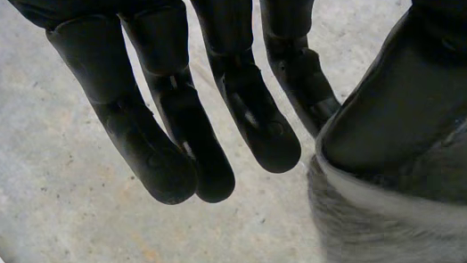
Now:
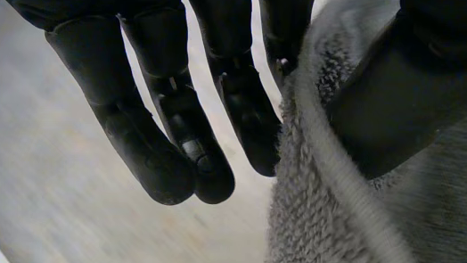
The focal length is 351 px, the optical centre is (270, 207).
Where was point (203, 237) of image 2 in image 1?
[127, 187]
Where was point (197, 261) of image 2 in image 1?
[119, 206]
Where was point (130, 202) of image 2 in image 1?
[63, 144]
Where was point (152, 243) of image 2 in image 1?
[81, 184]
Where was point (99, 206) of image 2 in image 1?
[32, 141]
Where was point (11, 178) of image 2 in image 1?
out of view
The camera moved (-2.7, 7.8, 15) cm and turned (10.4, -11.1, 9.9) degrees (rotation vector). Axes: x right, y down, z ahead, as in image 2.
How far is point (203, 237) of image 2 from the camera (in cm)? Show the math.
Same point in image 1: (127, 187)
Lens distortion: small
With the camera's turn undone = (127, 187) rotated by (-10.4, 11.1, -9.9) degrees = (204, 268)
Shift in y = 268 - 237 = 31 px
Pixels from centre = 268 - 207 = 61 px
Depth = (focal length * move down - pixels from centre * move ahead) / shift = (351 * 7.8 - 61 * 15) / 31 = (2737.8 - 915) / 31 = 1822.8 / 31 = 58.8 cm
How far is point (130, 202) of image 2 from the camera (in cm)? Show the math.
Same point in image 1: (63, 144)
Lens distortion: small
With the camera's turn undone = (63, 144) rotated by (-10.4, 11.1, -9.9) degrees = (145, 238)
Shift in y = 238 - 202 = 36 px
Pixels from centre = 238 - 207 = 31 px
Depth = (focal length * move down - pixels from centre * move ahead) / shift = (351 * 7.8 - 31 * 15) / 36 = (2737.8 - 465) / 36 = 2272.8 / 36 = 63.1 cm
